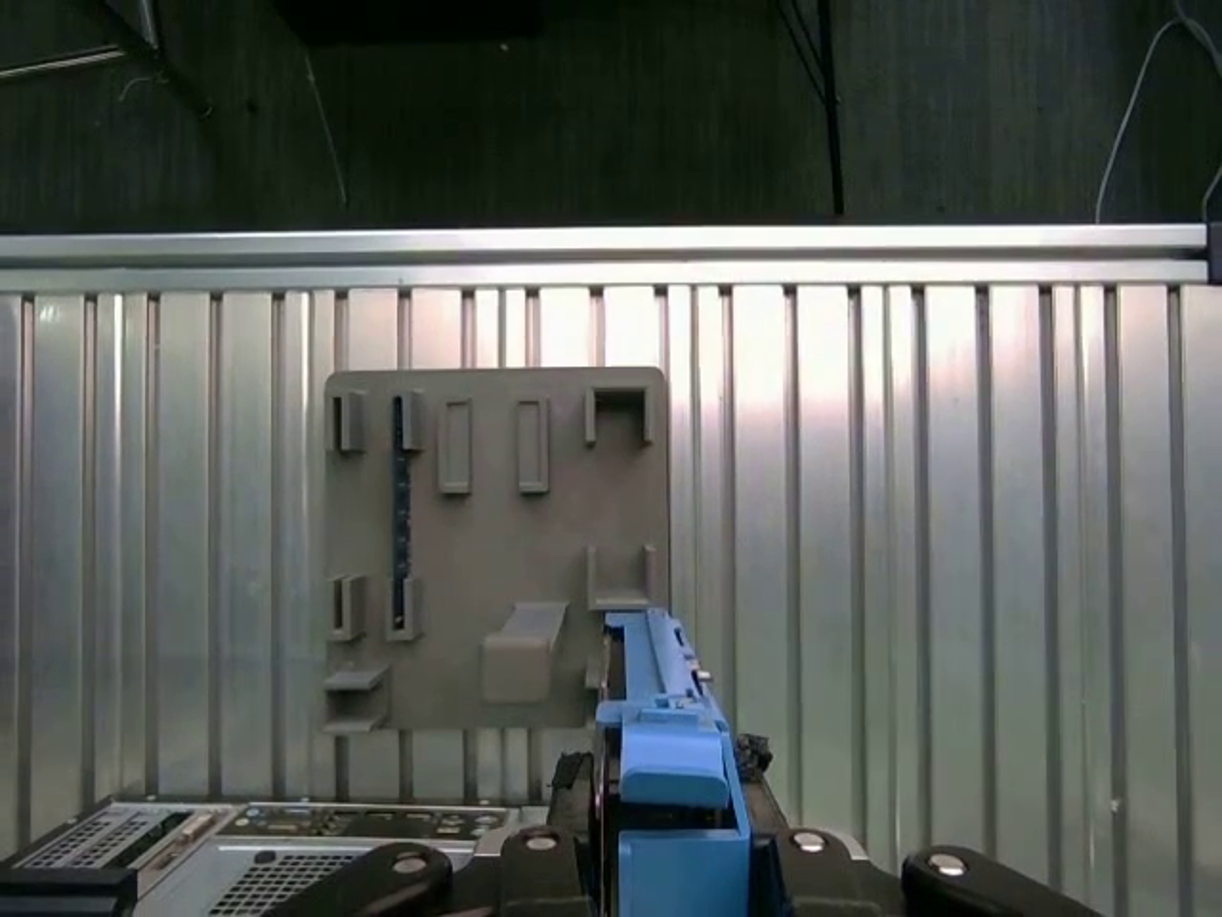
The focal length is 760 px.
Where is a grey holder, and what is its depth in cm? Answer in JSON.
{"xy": [499, 514], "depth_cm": 44.9}
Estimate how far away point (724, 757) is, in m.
0.124
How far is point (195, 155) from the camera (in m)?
1.295
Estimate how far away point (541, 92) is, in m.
1.287
